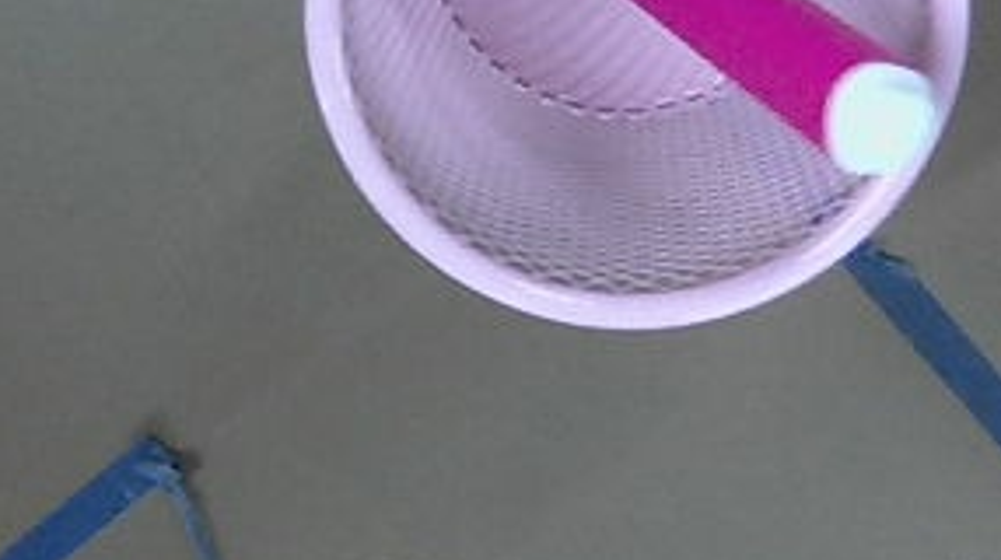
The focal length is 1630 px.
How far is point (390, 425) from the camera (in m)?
0.35
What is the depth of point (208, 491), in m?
0.35
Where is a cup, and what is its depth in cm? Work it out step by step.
Pixel: (512, 236)
Edge pixels: (306, 5), (971, 5)
Size in the image = 971 - 306 = 665 px
Physical size ≈ 9.1 cm
Distance from the camera = focal length · physical size / size in the image = 1630 · 9.1 / 665 = 22.3 cm
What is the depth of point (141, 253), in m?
0.34
